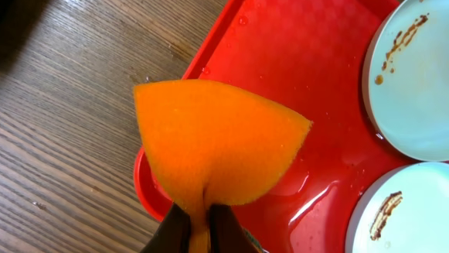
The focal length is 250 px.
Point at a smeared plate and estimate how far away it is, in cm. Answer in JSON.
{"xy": [405, 83], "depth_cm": 27.3}
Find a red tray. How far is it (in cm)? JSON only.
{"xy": [283, 49], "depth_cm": 24.8}
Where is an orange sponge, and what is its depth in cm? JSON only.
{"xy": [228, 171], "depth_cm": 9.0}
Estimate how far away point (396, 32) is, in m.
0.257
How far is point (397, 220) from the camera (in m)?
0.281
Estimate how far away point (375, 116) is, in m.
0.256
